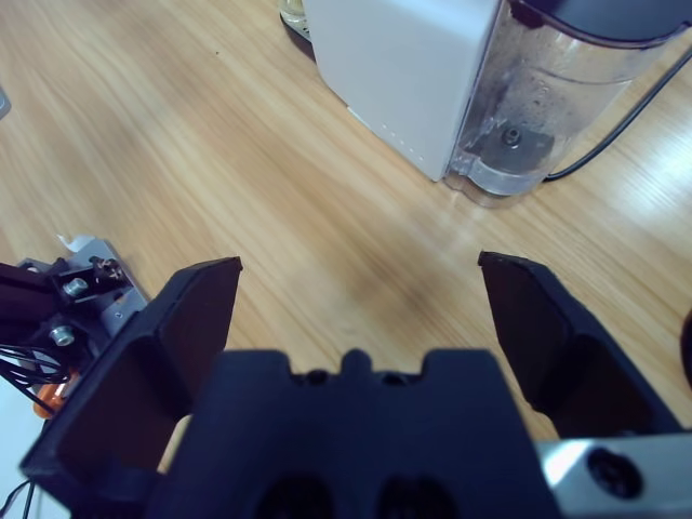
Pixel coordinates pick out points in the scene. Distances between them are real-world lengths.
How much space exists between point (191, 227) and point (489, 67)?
0.279 metres

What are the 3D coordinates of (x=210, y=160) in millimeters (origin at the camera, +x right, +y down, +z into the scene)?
(-149, -117, 330)

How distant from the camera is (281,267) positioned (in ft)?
0.966

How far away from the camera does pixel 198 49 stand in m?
0.371

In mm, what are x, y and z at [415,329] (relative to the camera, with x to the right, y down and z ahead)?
(51, 46, 270)

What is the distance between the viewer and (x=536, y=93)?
17.0 cm

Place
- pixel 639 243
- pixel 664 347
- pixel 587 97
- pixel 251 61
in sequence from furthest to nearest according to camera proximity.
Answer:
pixel 251 61 > pixel 639 243 > pixel 664 347 > pixel 587 97

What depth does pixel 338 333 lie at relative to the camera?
0.903ft

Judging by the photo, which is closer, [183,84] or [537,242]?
[537,242]

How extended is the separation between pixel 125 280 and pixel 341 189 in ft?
0.702

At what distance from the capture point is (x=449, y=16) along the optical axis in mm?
165

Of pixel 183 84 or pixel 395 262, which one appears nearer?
pixel 395 262

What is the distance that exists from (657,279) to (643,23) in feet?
0.709

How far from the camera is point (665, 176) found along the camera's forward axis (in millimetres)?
282

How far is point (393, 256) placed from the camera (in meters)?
0.288

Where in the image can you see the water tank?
(541, 108)

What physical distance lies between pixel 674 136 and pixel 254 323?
1.395 feet

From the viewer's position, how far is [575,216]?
28.2cm
